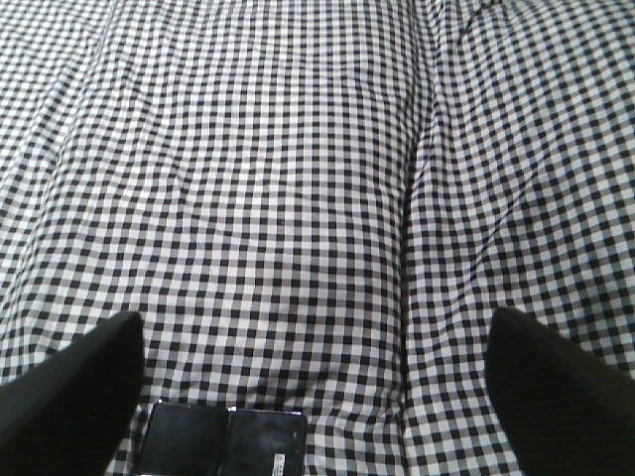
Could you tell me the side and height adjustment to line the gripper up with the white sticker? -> The move is 39 millimeters left and 338 millimeters down.
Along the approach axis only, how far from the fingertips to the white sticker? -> Looks like 281 millimeters.
